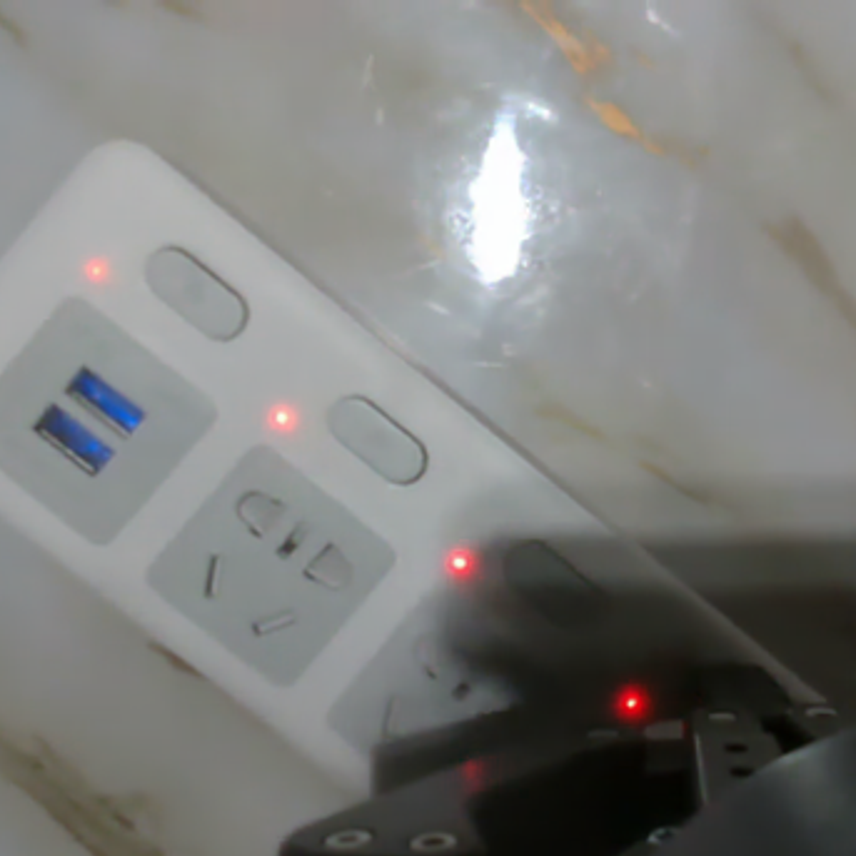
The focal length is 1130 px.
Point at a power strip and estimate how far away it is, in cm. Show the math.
Location: (175, 413)
Opposite edges: (138, 622), (371, 332)
Apparent size = sqrt((371 - 138)^2 + (622 - 332)^2) = 372 px
Physical size ≈ 6.9 cm
Distance from the camera = focal length * physical size / apparent size = 1130 * 6.9 / 372 = 21.0 cm
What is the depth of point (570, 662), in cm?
21.2
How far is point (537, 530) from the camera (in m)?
0.211
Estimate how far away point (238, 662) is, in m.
0.211
